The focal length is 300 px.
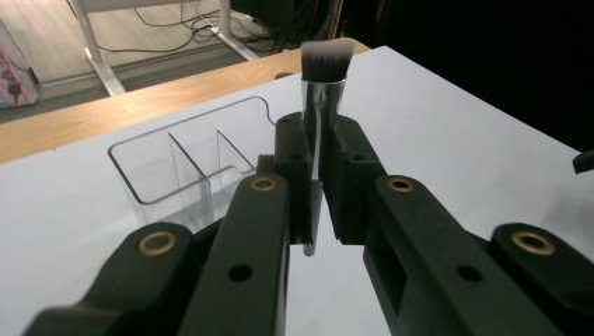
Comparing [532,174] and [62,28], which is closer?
[532,174]

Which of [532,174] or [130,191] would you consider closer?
[130,191]

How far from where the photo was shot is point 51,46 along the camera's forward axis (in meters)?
1.627

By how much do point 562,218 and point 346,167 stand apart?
41.7 cm

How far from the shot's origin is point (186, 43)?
189.2cm

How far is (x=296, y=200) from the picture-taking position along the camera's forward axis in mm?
89

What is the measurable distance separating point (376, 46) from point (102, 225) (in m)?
1.565

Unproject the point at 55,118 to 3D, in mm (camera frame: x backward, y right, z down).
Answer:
(-383, -306, -63)

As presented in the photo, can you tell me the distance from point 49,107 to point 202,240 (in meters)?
1.628

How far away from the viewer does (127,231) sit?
270 millimetres

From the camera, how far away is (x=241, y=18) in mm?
2305

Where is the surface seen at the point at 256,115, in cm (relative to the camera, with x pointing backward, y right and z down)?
(-27.8, -3.5, -4.8)

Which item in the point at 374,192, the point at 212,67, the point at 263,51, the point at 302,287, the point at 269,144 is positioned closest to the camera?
the point at 374,192

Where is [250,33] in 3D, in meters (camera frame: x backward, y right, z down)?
(-2.139, -0.322, -0.943)

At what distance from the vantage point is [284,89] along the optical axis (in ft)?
1.555

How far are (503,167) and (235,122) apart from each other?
1.220 feet

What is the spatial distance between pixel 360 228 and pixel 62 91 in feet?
5.678

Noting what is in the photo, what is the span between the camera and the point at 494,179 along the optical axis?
393 mm

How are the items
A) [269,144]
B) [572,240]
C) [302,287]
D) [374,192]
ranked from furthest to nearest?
1. [572,240]
2. [269,144]
3. [302,287]
4. [374,192]

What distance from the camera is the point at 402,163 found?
0.390 meters

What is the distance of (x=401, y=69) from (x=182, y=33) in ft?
6.024

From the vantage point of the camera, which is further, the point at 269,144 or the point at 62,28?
the point at 62,28

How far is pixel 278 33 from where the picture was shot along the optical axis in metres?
2.033
